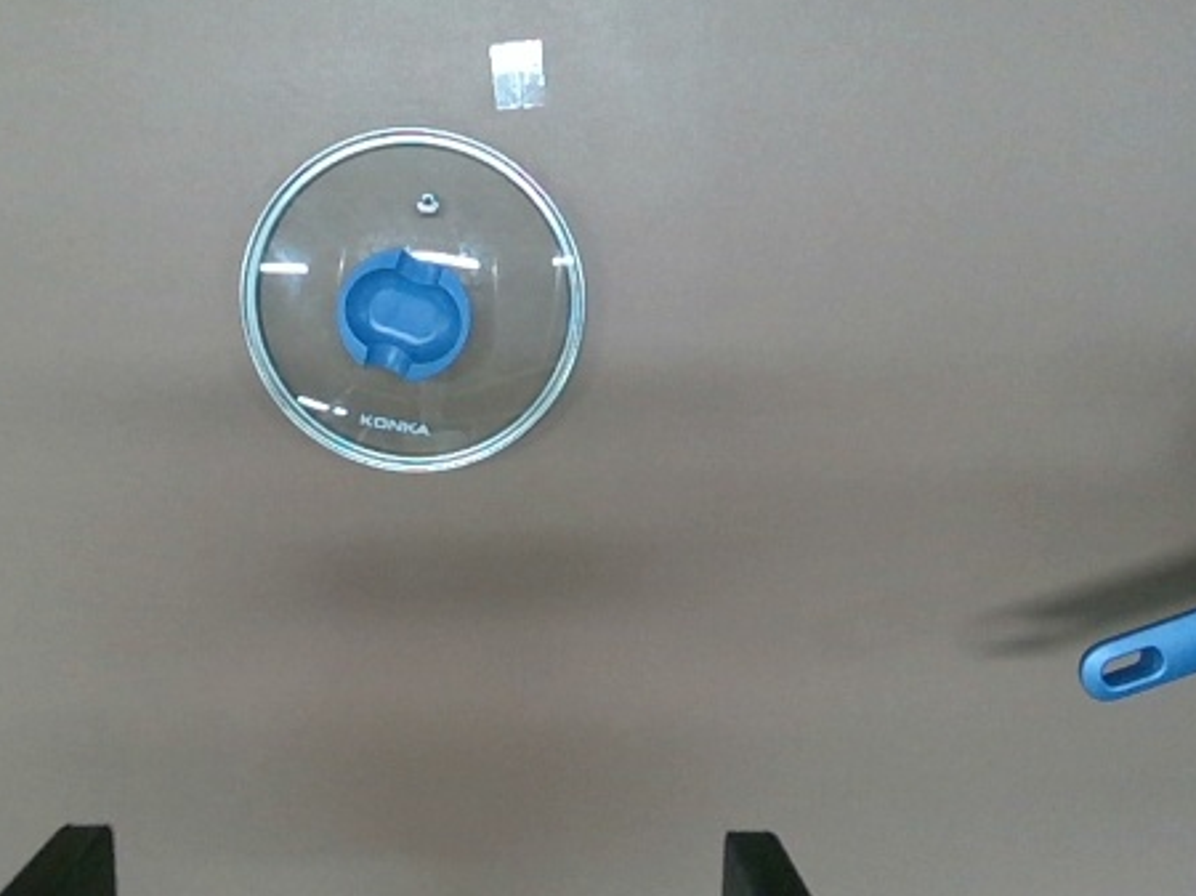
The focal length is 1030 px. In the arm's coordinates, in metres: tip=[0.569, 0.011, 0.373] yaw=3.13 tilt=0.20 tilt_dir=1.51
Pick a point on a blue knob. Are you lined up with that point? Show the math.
Blue knob: pixel (402, 301)
Going straight down, the gripper lands at: (474, 374)
Error right in the picture ≈ -0.031 m
Error up in the picture ≈ 0.044 m
Picture right, in the arm's axes = (cos(yaw), sin(yaw)) = (cos(3.13), sin(3.13)) = (-1.000, 0.012)
Picture up, in the arm's axes = (-sin(yaw), cos(yaw)) = (-0.012, -1.000)
Move = error right * picture right + error up * picture up = -0.031 * (-1.000, 0.012) + 0.044 * (-0.012, -1.000) = (0.030, -0.044) m
New position = tip + move = (0.569, 0.011) + (0.030, -0.044) = (0.599, -0.033) m
Length of the move = sqrt(0.030^2 + (-0.044)^2) = 0.053 m
Lined up (within 0.02 m)? 0.053 >= 0.02, so no
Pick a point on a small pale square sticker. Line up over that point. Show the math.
Small pale square sticker: pixel (519, 65)
Going straight down, the gripper lands at: (474, 374)
Error right in the picture ≈ 0.025 m
Error up in the picture ≈ 0.148 m
Picture right, in the arm's axes = (cos(yaw), sin(yaw)) = (cos(3.13), sin(3.13)) = (-1.000, 0.012)
Picture up, in the arm's axes = (-sin(yaw), cos(yaw)) = (-0.012, -1.000)
Move = error right * picture right + error up * picture up = 0.025 * (-1.000, 0.012) + 0.148 * (-0.012, -1.000) = (-0.027, -0.148) m
New position = tip + move = (0.569, 0.011) + (-0.027, -0.148) = (0.542, -0.137) m
Length of the move = sqrt((-0.027)^2 + (-0.148)^2) = 0.150 m
Lined up to begin with (within 0.02 m)? 0.150 >= 0.02, so no
